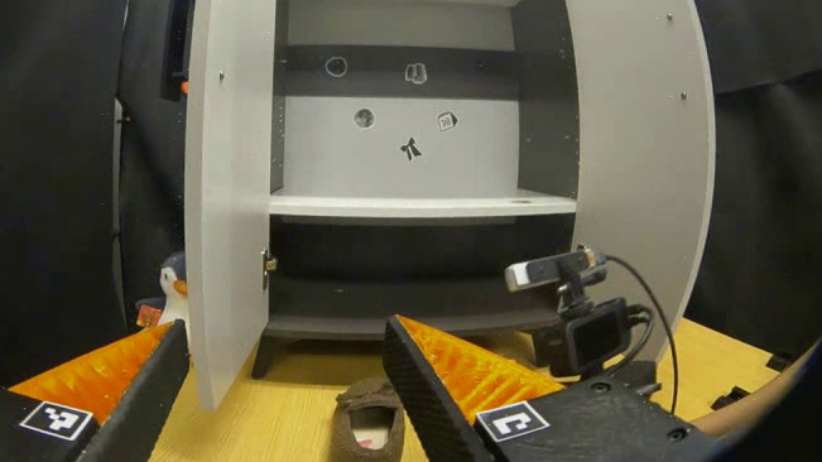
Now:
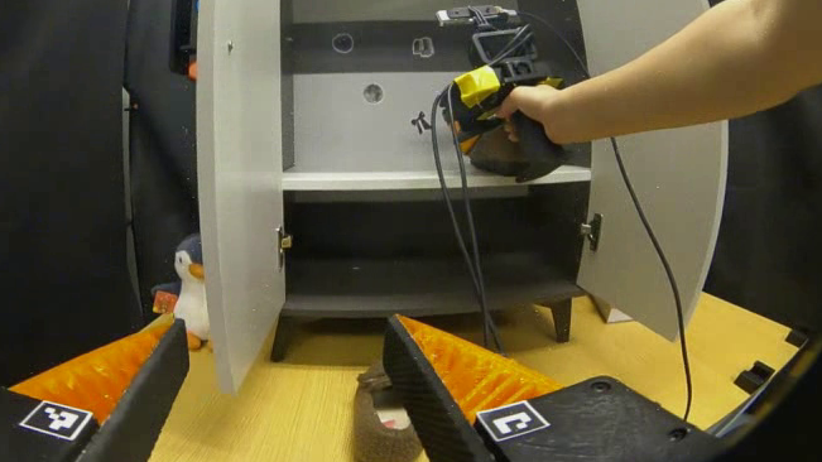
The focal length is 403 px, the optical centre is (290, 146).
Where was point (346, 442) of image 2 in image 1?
[322, 459]
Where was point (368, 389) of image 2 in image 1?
[346, 409]
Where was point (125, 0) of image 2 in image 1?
[123, 11]
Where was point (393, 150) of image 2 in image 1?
[381, 176]
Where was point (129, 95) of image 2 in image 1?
[122, 107]
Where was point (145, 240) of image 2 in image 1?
[132, 253]
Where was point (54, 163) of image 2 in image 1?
[44, 172]
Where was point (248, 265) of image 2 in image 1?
[232, 283]
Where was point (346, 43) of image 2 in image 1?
[339, 67]
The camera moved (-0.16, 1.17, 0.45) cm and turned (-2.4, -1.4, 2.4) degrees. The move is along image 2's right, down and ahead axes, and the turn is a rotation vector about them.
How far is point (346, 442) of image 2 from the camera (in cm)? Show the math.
In image 1: (322, 459)
Lens distortion: too large to triangulate
Estimated depth: about 34.2 cm
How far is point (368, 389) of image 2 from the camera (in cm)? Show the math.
In image 1: (346, 409)
Lens distortion: too large to triangulate
Estimated depth: about 40.4 cm
